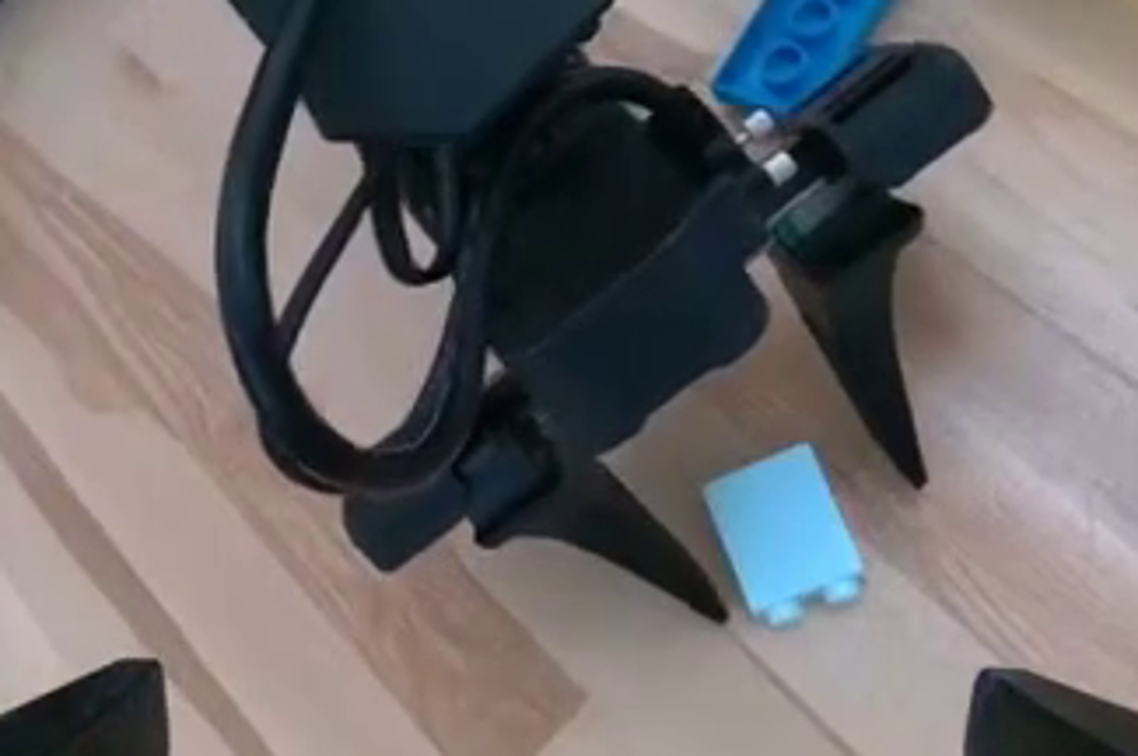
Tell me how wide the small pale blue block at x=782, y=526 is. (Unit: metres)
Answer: 0.033
